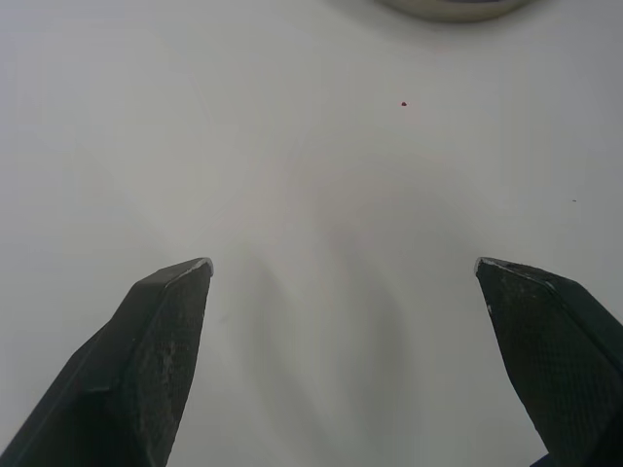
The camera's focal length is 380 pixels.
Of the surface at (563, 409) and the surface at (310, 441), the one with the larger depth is the surface at (310, 441).
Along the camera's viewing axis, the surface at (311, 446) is 12.9 centimetres out.
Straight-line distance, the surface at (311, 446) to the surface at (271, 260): 6.5 centimetres.
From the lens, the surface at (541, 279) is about 7.6 centimetres away.
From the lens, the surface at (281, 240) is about 14.4 centimetres away.
